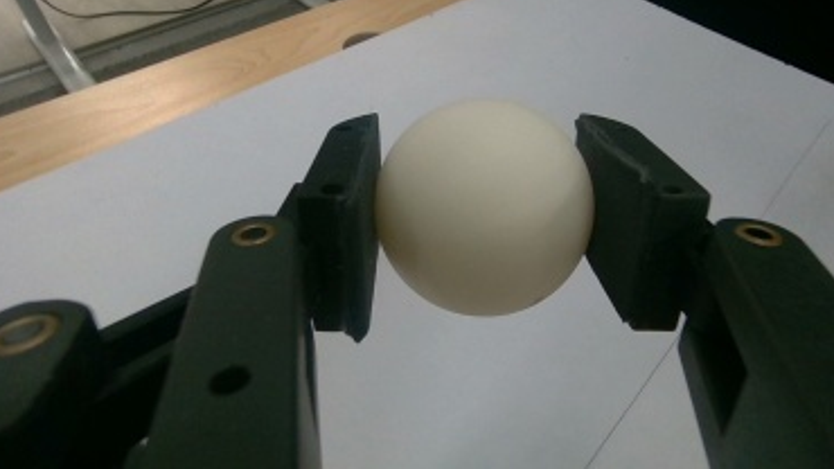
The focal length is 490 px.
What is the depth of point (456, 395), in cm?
20.8
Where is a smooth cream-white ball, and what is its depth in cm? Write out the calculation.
Position in the image: (483, 186)
Endpoints: (377, 208), (591, 208)
Size in the image = 591 - 377 = 214 px
Real size ≈ 4.4 cm
Depth = focal length * real size / size in the image = 490 * 4.4 / 214 = 10.1 cm
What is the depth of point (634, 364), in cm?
22.6
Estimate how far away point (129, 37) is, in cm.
155.4
